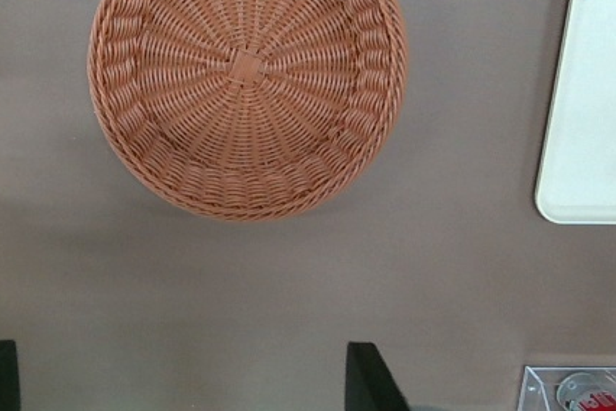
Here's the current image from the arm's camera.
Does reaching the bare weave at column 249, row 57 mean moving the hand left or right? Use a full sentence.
Compared with the jaws, the bare weave at column 249, row 57 is off to the right.
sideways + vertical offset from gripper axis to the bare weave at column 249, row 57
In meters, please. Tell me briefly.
You'd move 0.036 m right and 0.098 m up.
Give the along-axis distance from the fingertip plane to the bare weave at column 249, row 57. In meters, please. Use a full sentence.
The gripper's remaining advance to be level with the bare weave at column 249, row 57 is 0.414 m.
